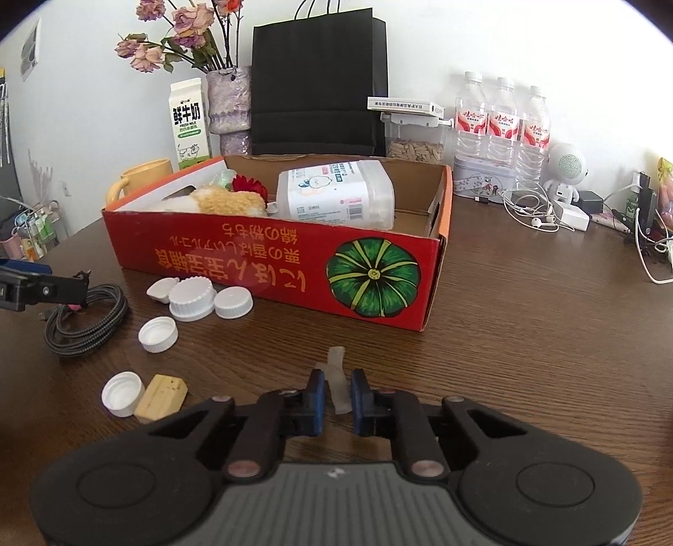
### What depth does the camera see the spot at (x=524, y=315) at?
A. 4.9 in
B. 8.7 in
B. 8.7 in

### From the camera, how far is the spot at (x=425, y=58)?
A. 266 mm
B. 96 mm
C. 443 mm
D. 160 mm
C. 443 mm

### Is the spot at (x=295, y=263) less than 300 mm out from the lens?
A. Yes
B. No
A. Yes

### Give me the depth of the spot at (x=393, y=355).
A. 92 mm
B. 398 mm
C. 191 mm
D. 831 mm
C. 191 mm

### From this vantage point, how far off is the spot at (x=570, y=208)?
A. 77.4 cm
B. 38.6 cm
B. 38.6 cm

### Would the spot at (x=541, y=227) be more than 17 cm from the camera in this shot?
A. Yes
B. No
A. Yes

